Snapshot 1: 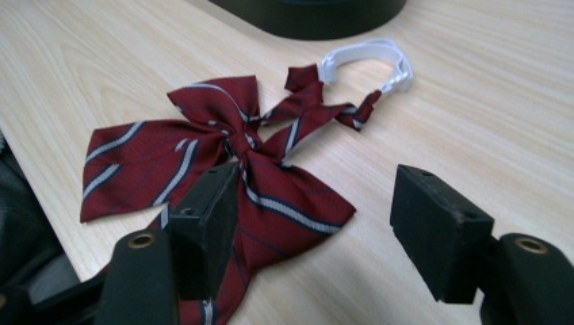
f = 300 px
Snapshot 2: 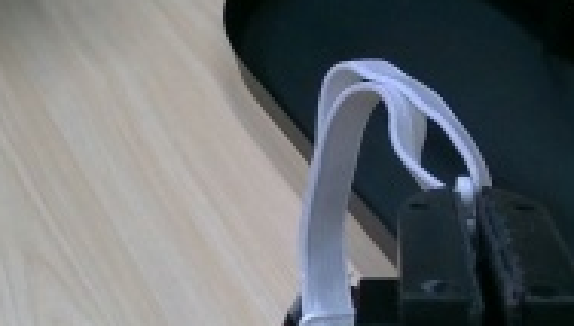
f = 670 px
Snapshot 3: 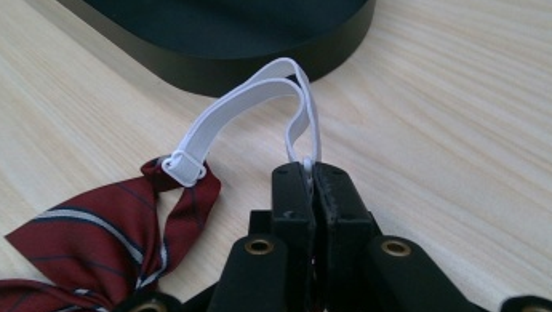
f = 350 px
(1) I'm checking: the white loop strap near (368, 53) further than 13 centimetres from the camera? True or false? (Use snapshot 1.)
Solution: True.
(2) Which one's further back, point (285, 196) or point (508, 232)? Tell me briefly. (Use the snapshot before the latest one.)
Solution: Point (285, 196), by depth.
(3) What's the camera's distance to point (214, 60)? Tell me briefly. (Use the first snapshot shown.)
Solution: Roughly 22.5 centimetres from the viewpoint.
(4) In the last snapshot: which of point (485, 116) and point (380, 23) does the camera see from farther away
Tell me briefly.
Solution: point (380, 23)
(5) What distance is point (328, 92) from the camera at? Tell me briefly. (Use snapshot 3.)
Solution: 18.0 centimetres, roughly.
